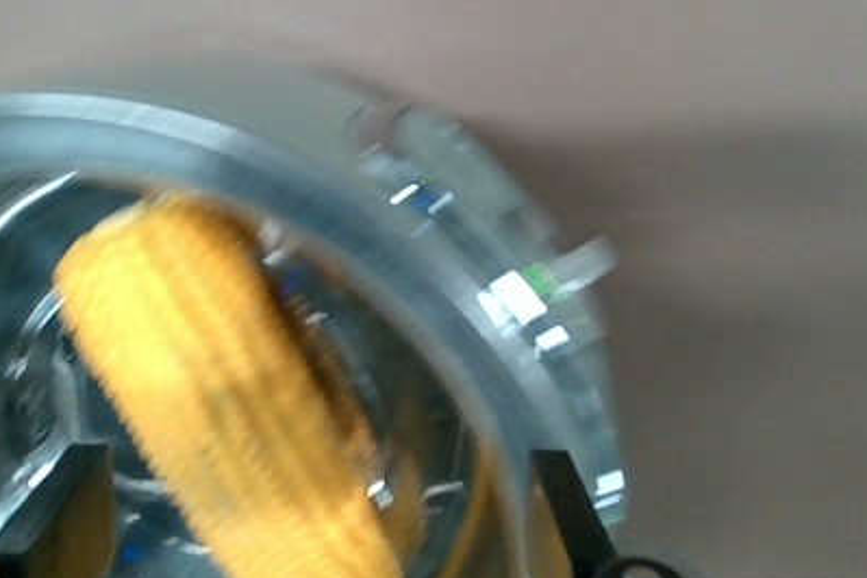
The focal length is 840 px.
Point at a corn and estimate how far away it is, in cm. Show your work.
Position in the image: (235, 444)
Edge pixels: (170, 494), (348, 390)
Size in the image = √((348 − 170)² + (494 − 390)²) = 206 px
Real size ≈ 5.6 cm
Distance from the camera = focal length × real size / size in the image = 840 × 5.6 / 206 = 22.8 cm
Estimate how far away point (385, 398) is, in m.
0.255
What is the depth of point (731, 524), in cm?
31.4
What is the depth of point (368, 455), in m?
0.251
